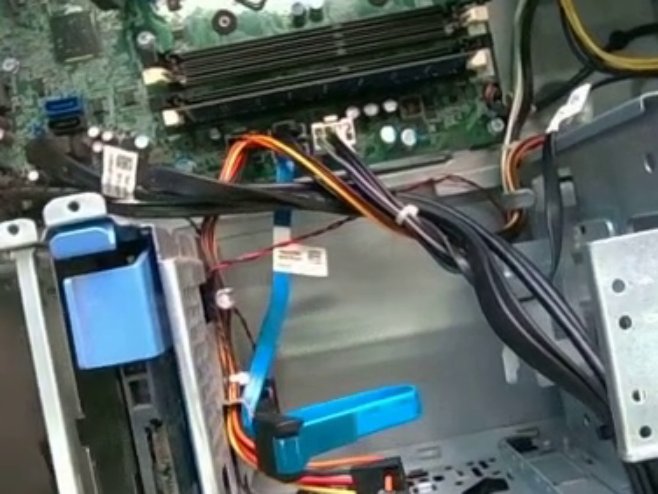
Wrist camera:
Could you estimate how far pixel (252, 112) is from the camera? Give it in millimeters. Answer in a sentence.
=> From the viewpoint of this photo, pixel (252, 112) is 329 millimeters away.
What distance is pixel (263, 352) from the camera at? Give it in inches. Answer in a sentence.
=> The depth of pixel (263, 352) is 11.3 inches.
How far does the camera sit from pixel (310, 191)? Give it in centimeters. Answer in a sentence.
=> Seen from the camera, pixel (310, 191) lies at a depth of 28.2 centimeters.
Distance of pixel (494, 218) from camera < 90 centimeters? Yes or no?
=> Yes
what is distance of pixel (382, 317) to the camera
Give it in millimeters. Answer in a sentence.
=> Pixel (382, 317) appears at a camera distance of 350 millimeters.
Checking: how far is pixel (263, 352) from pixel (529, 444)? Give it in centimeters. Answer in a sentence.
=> Pixel (263, 352) and pixel (529, 444) are 14.6 centimeters apart.
